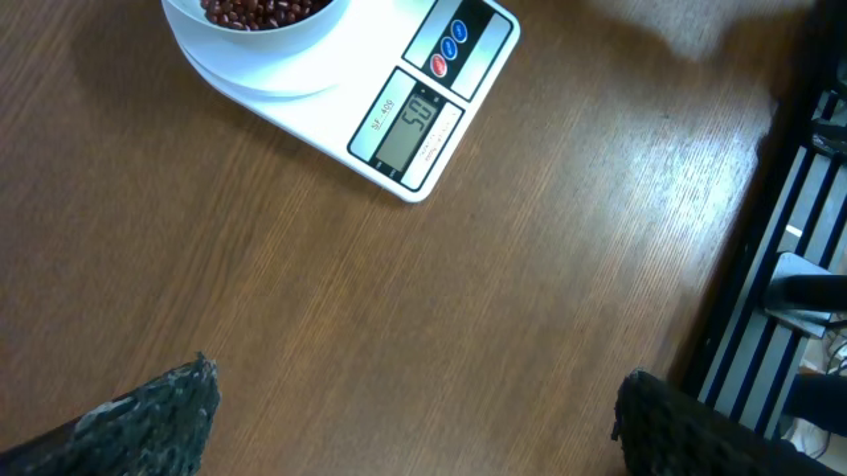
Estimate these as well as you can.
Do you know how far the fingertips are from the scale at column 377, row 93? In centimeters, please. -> approximately 23.1 cm
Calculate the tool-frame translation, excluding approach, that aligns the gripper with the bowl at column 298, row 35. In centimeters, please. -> 6.8 cm to the left; 6.9 cm up
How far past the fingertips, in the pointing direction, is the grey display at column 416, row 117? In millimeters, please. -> approximately 225 mm
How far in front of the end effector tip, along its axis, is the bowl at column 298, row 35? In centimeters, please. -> approximately 18.8 cm
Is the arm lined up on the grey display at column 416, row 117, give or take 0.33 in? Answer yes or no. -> no
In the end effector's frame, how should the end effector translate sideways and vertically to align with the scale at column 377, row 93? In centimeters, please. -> 3.1 cm to the left; 3.4 cm up
